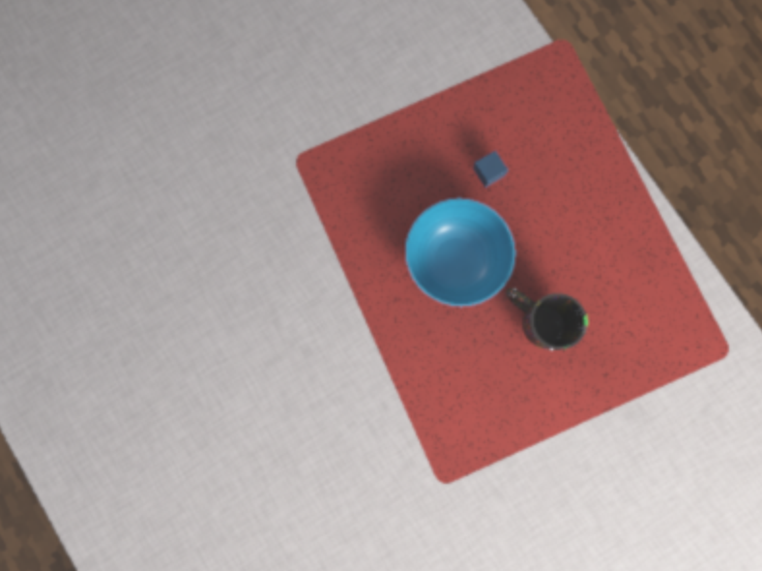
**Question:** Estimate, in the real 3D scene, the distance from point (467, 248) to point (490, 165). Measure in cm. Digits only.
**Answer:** 12

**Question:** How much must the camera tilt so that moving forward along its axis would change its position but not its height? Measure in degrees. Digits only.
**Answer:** 83

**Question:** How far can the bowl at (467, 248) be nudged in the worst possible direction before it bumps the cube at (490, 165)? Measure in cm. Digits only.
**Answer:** 4

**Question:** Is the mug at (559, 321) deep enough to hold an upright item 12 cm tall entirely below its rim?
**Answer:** no

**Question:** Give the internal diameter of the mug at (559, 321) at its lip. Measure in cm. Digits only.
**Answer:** 6

